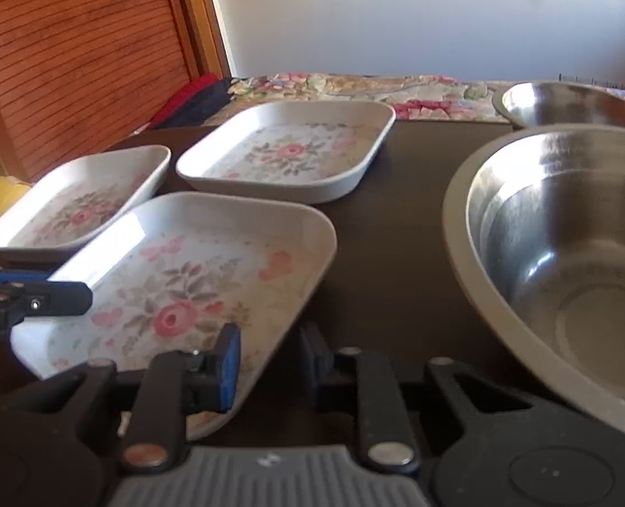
Can you estimate how far the surface at (470,21) is from the surface at (116,31) (cm)?
150.1 centimeters
If I drew a straight line from the surface at (329,34) to the surface at (501,84), how long would it be (cm)?
103.8 centimeters
The surface at (116,31) — depth (cm)?
85.7 centimeters
How much farther from the viewer is the surface at (470,21) than the surface at (501,84) (cm)?
46.1 centimeters
Looking at this photo, what's the depth of the surface at (329,34) (cm)?
184.7 centimeters
Give the depth of the surface at (536,64) relative to the camera. (in cm)
159.1 centimeters
From where this photo was taken, how far away is the surface at (62,300) (cm)?
17.1 centimeters
